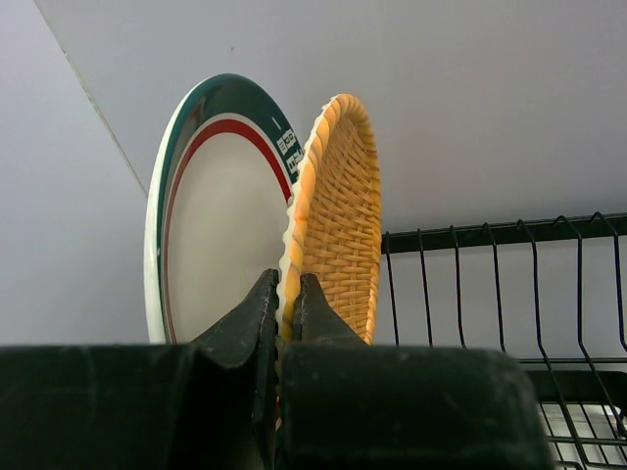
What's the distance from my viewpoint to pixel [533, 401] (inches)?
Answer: ~1.2in.
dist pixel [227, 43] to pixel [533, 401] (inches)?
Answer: ~9.6in.
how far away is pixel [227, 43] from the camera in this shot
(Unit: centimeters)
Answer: ~22.8cm.
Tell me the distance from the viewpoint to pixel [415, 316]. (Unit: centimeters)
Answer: ~34.4cm.
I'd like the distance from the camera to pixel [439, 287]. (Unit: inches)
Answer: ~12.7in.
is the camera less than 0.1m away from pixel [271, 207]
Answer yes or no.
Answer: No.
